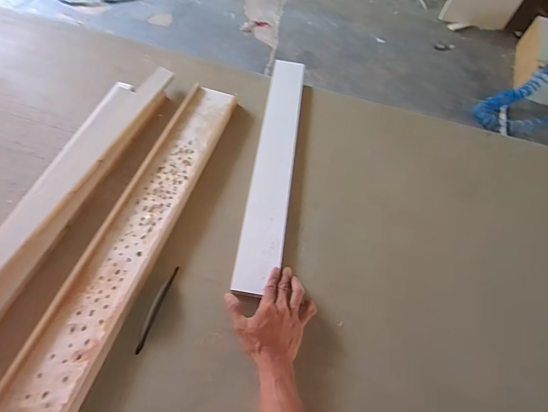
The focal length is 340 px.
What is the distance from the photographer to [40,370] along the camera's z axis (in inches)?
19.61

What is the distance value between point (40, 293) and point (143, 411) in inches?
10.61

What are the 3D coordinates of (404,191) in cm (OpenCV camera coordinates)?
(37.8, -4.2, 101.3)

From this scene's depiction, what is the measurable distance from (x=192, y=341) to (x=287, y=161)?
425 millimetres

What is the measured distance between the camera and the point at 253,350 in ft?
1.761

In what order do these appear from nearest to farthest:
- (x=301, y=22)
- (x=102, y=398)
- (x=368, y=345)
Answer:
(x=102, y=398) → (x=368, y=345) → (x=301, y=22)

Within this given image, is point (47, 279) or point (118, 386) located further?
point (47, 279)

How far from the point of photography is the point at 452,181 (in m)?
0.956

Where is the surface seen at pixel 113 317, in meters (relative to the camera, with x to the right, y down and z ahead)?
(-0.263, 0.182, 0.549)

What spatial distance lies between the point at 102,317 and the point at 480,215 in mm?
899

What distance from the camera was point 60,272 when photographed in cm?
59.9

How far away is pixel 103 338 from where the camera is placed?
0.533 meters

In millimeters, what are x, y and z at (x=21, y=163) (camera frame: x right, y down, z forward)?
(-532, -88, 704)

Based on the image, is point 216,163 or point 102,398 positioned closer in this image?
point 102,398

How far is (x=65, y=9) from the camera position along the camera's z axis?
219.8cm

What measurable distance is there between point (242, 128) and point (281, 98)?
0.143 metres

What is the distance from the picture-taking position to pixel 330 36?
2.405m

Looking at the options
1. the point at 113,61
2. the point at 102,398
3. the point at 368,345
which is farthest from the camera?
the point at 113,61

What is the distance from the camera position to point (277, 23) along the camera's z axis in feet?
8.008

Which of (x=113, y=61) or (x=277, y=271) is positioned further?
(x=113, y=61)

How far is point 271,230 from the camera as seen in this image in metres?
0.676

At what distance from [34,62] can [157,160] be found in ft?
1.659

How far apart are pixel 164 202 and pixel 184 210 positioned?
4.4 cm
